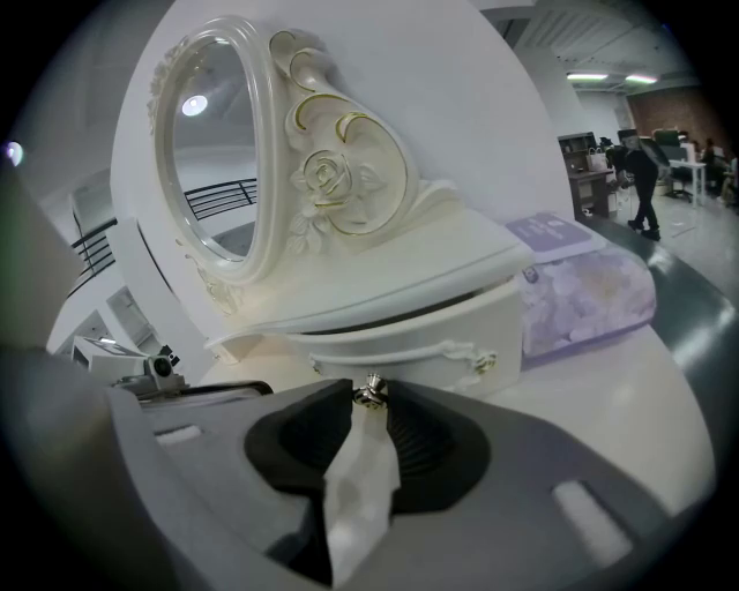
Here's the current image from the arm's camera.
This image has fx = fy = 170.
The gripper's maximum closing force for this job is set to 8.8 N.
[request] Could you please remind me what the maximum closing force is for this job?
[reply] The maximum closing force for this job is 8.8 N.
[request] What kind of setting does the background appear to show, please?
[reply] An indoor office-like space
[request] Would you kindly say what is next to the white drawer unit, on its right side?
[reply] A purple package with a floral pattern is next to the drawer unit on its right.
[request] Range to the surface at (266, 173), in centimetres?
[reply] 18.3 centimeters
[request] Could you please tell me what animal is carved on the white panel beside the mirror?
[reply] The carving beside the mirror is actually a rose-like flower, not an animal.
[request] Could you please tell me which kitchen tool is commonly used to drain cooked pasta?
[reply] A colander
